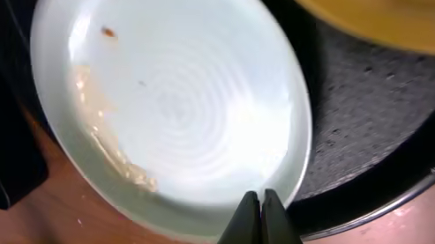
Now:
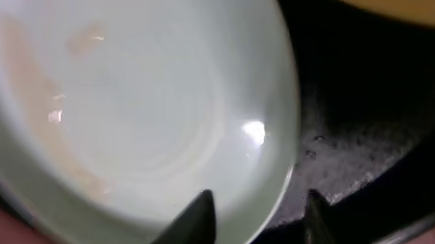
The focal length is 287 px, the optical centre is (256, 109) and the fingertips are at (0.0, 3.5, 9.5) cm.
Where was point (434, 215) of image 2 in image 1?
[420, 185]
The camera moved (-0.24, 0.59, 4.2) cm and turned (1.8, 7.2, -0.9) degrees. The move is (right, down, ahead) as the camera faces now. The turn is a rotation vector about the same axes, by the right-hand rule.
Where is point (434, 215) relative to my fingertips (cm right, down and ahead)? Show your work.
In image 1: (420, 185)
Lens distortion: small
Corrected for the turn = (420, 185) rotated by (-1.8, -7.2, 0.9) degrees = (375, 192)
Shift in x = 375 - 434 = -59 px
Pixels from centre = 375 - 256 = 119 px
Depth = (focal length * move right - pixels from centre * move ahead) / shift = (287 * (-0.24) - 119 * 4.2) / (-59) = (-68.88 - 499.8) / (-59) = -568.68 / (-59) = 9.6 cm
Right of the camera = (x - centre x) * depth / focal length = (434 - 256) * 9.6 / 287 = 6.0 cm
Down from the camera = (y - centre y) * depth / focal length = (215 - 109) * 9.6 / 287 = 3.5 cm
Offset = (right, down, depth) - fingertips = (6.0, 3.5, 9.6) - (0.0, 3.5, 9.5) = (6.0, 0.0, 0.1) cm
Between the fingers? no
